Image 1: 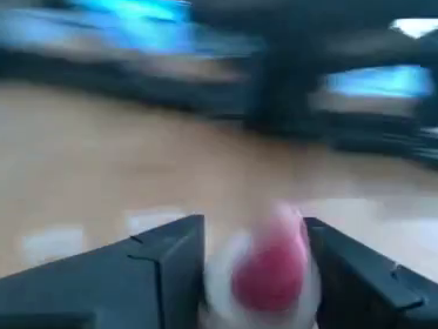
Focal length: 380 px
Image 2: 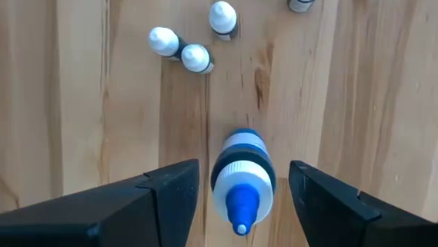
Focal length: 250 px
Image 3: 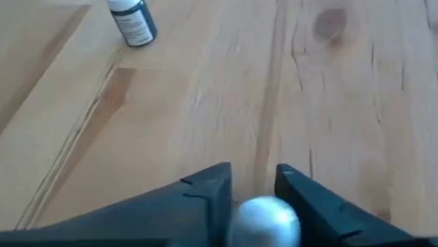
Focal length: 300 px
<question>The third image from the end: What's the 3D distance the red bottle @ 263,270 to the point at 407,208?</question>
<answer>about 40.2 centimeters</answer>
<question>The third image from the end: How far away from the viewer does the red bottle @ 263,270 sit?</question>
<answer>about 7.8 centimeters</answer>
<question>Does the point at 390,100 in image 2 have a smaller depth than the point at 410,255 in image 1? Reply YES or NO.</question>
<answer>YES</answer>
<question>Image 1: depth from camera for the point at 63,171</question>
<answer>about 38.3 centimeters</answer>
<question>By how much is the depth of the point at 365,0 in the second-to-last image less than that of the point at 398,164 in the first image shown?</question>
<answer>31.3 centimeters</answer>
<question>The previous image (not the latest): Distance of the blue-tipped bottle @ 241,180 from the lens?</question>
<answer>about 10.6 centimeters</answer>
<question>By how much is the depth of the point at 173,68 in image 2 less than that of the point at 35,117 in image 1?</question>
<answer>24.7 centimeters</answer>
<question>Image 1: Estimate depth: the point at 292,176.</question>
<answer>about 43.6 centimeters</answer>
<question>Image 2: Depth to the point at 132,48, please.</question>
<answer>about 20.3 centimeters</answer>
